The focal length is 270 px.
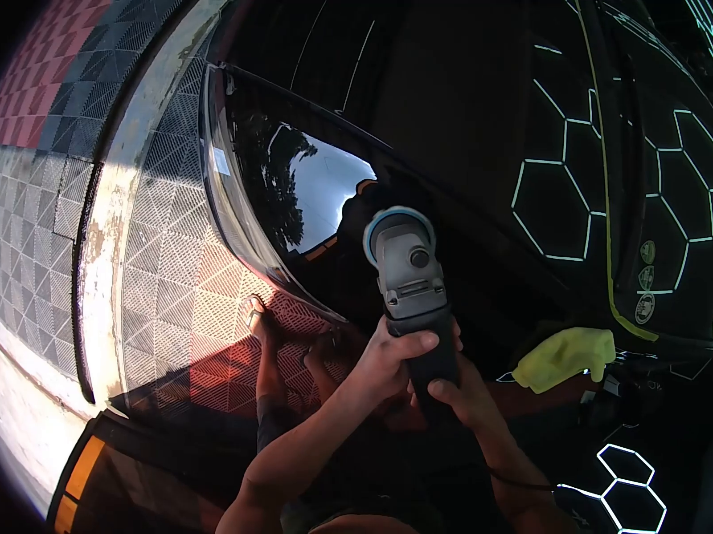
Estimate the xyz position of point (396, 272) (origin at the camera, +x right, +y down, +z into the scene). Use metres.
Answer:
(0.037, 0.005, 0.251)

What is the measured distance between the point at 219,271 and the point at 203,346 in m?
0.363

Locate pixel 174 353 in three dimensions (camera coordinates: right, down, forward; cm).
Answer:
(-86.3, 39.9, 102.6)

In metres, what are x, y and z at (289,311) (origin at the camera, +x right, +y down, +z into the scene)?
(-0.280, 0.182, 1.105)

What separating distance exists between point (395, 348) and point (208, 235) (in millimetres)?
1003

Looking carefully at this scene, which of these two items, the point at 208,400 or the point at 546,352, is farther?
the point at 208,400

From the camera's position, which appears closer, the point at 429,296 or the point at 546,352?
the point at 429,296

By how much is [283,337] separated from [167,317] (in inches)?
21.97

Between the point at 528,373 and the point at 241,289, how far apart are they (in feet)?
3.365

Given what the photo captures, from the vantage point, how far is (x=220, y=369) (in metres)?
1.085

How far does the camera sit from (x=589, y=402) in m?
2.067

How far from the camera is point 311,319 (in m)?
1.117

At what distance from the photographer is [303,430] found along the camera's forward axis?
0.287 meters

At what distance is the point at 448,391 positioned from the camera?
253 millimetres

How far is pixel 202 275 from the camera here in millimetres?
1016

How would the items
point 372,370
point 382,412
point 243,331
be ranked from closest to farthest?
point 372,370 < point 382,412 < point 243,331

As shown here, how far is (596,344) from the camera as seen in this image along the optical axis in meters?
0.315

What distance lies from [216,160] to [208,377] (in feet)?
3.520

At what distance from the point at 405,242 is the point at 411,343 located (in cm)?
9.3

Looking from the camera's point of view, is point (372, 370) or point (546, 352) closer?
point (372, 370)

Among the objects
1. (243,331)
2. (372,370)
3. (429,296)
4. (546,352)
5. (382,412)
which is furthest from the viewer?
(243,331)

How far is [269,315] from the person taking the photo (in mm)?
1074

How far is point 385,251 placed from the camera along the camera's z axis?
0.832 ft
